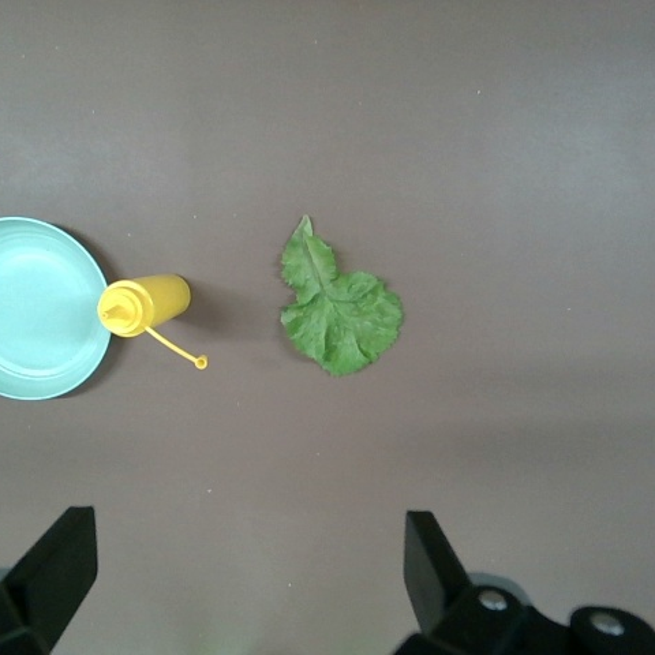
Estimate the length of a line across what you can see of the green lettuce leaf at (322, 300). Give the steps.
True size ≈ 14.7 cm
Endpoints: (279, 263), (382, 352)
Size in the image = √((382 - 279)² + (352 - 263)²) = 136 px
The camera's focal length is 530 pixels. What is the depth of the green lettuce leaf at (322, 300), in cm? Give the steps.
Depth = focal length · true size / size in the image = 530 · 14.7 / 136 = 57.3 cm
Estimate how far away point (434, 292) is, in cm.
56.4
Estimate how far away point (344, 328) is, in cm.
56.7
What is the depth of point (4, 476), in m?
0.624
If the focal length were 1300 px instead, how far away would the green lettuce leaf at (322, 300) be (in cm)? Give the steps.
Depth = focal length · true size / size in the image = 1300 · 14.7 / 136 = 140.5 cm
